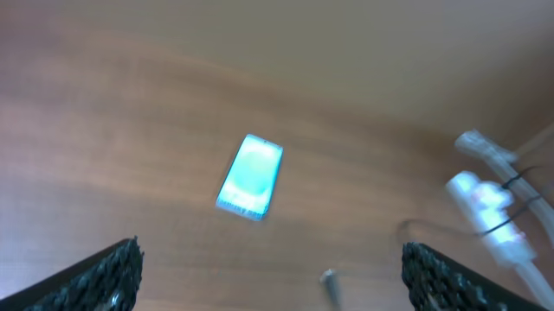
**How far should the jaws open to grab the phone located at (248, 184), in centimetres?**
6.5 centimetres

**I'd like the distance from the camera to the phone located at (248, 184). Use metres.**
0.388 metres

